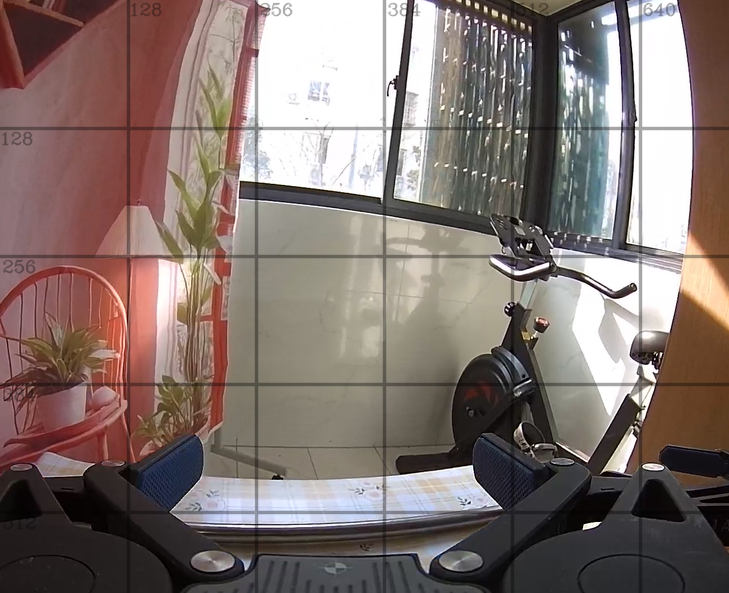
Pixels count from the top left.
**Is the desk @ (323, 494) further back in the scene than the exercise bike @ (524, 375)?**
Nope

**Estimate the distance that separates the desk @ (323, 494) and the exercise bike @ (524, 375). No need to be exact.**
0.9 m

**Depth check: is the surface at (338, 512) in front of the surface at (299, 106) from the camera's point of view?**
Yep

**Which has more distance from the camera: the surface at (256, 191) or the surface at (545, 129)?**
The surface at (545, 129)

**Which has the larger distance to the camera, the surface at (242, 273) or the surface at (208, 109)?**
The surface at (242, 273)

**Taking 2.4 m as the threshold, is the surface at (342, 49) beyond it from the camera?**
Nope

